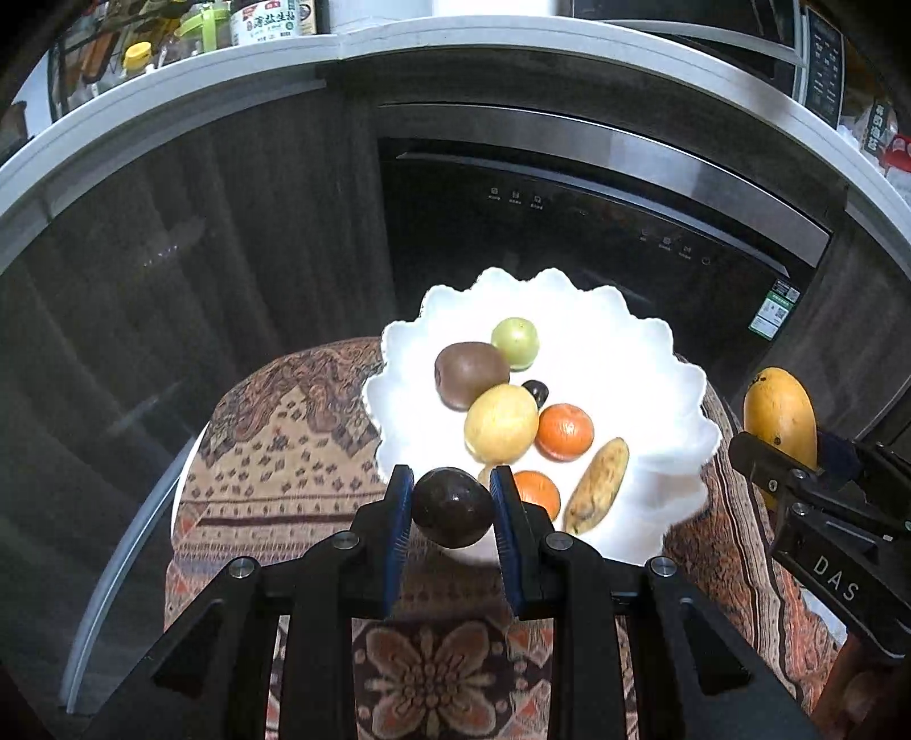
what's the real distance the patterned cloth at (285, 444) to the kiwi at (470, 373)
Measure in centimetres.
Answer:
Around 17.9 centimetres.
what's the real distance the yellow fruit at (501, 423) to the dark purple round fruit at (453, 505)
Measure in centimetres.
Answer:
Around 14.6 centimetres.
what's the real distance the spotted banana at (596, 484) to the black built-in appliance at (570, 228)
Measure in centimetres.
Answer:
Around 30.4 centimetres.
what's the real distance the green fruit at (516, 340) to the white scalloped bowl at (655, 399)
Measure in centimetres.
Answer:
Around 14.3 centimetres.
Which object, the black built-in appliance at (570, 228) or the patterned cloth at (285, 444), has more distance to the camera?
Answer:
The black built-in appliance.
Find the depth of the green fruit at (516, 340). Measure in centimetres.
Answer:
Around 31.0 centimetres.
